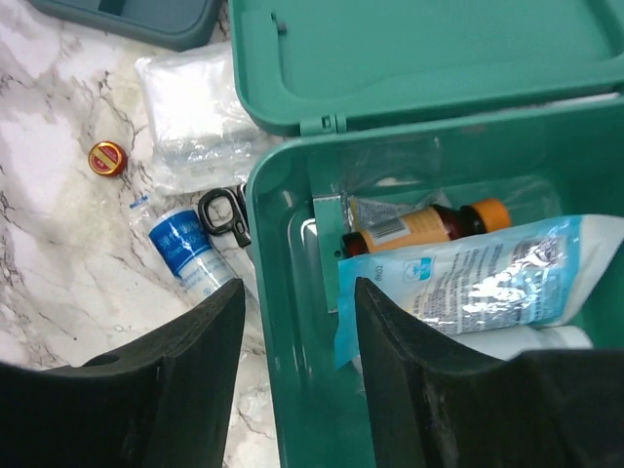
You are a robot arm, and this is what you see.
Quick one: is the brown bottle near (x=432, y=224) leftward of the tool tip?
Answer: No
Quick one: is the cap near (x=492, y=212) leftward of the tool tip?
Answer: No
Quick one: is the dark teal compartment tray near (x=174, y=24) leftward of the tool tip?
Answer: Yes
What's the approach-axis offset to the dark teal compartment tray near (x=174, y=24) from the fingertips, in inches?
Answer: Roughly 9.1 inches
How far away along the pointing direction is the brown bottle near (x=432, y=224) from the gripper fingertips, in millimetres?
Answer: Roughly 66 millimetres
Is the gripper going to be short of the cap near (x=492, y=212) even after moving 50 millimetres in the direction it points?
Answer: Yes
